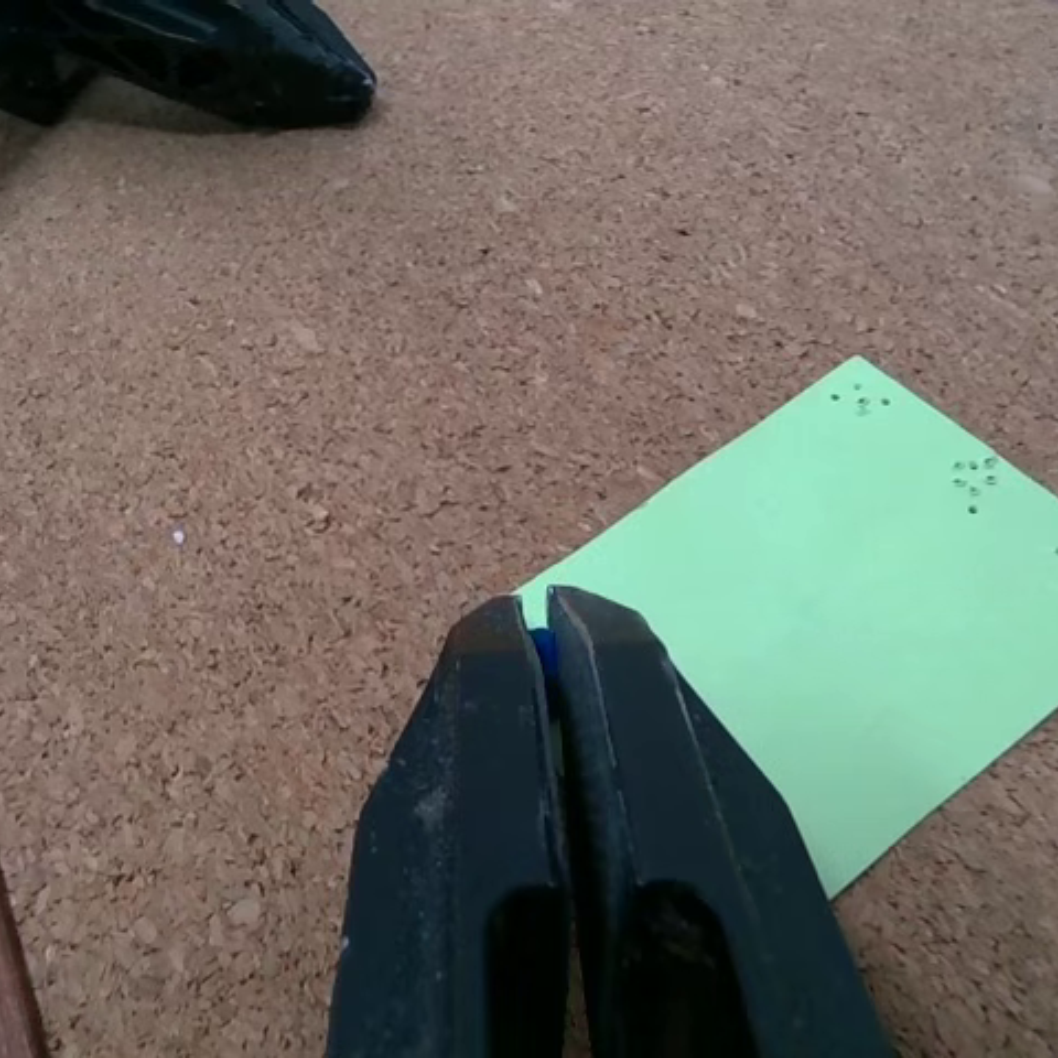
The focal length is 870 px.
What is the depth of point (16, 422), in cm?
14.3
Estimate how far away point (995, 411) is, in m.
0.126
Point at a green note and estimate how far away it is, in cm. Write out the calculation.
Pixel: (878, 600)
Opposite edges: (721, 449), (982, 765)
Size in the image = √((982 − 721)² + (765 − 449)²) = 410 px
Real size ≈ 5.2 cm
Depth = focal length × real size / size in the image = 870 × 5.2 / 410 = 11.0 cm
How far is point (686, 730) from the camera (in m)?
0.073
